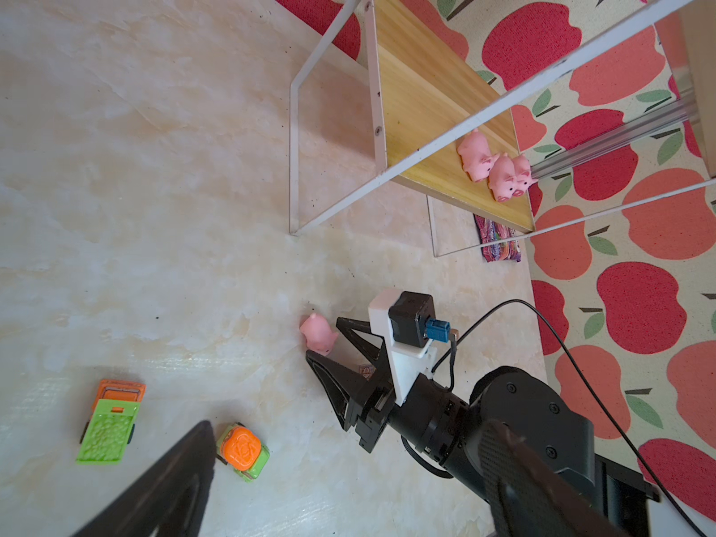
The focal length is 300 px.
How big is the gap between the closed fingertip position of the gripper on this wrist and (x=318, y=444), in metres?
0.271

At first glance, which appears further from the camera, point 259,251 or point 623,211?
point 623,211

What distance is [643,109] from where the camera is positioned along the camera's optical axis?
0.679m

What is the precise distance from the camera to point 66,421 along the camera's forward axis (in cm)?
21.1

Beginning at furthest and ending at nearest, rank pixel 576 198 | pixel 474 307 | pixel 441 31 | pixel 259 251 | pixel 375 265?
pixel 576 198 > pixel 474 307 > pixel 441 31 > pixel 375 265 > pixel 259 251

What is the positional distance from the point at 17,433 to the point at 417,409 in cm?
28.8

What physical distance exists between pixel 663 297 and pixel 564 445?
685mm

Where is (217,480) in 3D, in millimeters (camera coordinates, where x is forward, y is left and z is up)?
(263, 123, -173)

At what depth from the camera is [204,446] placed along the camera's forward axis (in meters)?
0.086

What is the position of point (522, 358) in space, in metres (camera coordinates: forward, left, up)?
(0.674, -0.360, -0.183)

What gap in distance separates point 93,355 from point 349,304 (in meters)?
0.257

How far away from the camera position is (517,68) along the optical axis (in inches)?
22.48

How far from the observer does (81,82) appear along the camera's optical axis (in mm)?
253

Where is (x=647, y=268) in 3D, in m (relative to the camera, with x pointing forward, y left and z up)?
(0.674, -0.630, 0.000)

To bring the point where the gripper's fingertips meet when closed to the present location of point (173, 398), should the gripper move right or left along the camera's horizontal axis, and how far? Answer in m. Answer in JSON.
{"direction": "left", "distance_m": 0.154}

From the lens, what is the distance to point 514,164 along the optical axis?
38.6 cm

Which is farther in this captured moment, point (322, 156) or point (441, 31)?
point (441, 31)

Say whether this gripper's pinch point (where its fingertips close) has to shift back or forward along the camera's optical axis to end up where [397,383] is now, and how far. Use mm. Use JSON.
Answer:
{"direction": "forward", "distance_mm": 164}

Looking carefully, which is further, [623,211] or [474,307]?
[623,211]

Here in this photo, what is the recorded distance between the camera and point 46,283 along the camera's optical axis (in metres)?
0.217

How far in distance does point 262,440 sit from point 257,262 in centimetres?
16.7

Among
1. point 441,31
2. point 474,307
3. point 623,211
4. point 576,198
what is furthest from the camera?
point 576,198

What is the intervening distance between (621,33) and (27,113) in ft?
1.286

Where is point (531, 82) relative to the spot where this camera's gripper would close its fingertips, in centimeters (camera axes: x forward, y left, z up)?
(6.9, -9.7, 14.3)

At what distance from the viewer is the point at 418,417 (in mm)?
268

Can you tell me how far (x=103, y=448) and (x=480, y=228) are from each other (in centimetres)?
66.0

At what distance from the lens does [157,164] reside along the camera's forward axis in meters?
0.281
